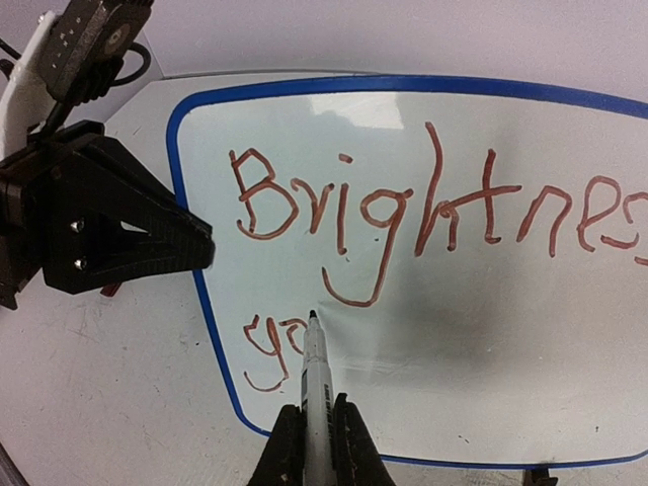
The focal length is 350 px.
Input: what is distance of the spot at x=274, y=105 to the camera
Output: 12.0 cm.
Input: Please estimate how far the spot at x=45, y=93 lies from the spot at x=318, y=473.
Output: 17.4 cm.
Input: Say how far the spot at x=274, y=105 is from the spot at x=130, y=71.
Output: 81.1 cm.
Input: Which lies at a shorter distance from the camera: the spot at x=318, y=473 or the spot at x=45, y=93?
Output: The spot at x=318, y=473.
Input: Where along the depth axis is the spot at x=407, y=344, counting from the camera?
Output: 14.9 cm.
